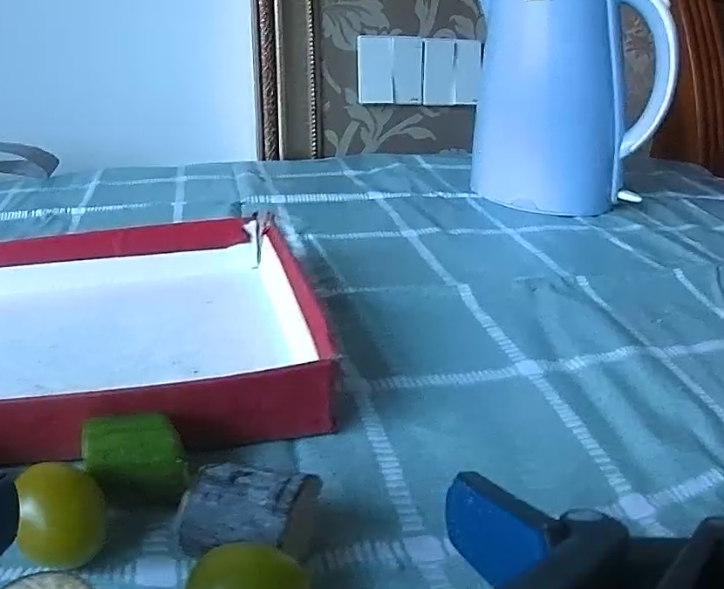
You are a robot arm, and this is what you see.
The camera sees the point at (537,182) at a depth of 591 mm.
The picture puts the point at (44,140) at a depth of 780 mm.
Depth comparison of the point at (348,51) and the point at (145,557): the farther is the point at (348,51).
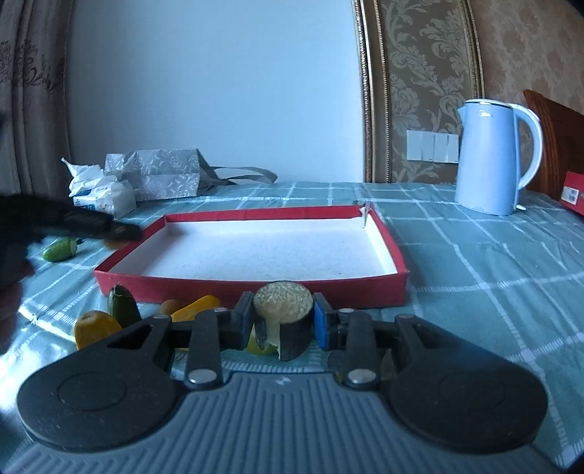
The camera sees the point at (406,352) at a depth of 67 mm.
The picture puts the point at (303,117) at a depth of 778 mm.
Depth comparison of the point at (143,194) and the point at (106,293): the farther is the point at (143,194).
